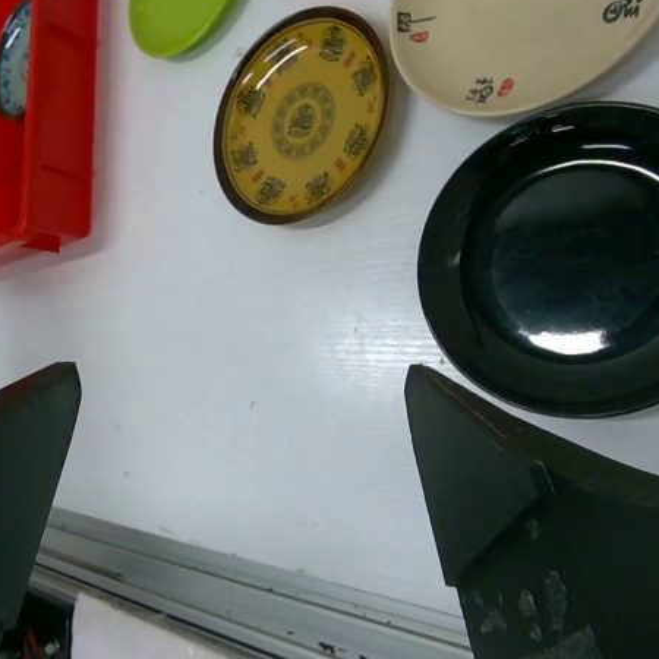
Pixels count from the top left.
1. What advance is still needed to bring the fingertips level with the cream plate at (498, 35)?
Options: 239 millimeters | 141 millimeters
239 millimeters
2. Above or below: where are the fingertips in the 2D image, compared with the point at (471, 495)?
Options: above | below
above
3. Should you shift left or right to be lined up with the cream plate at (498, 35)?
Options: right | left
right
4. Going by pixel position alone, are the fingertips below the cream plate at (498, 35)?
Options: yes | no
yes
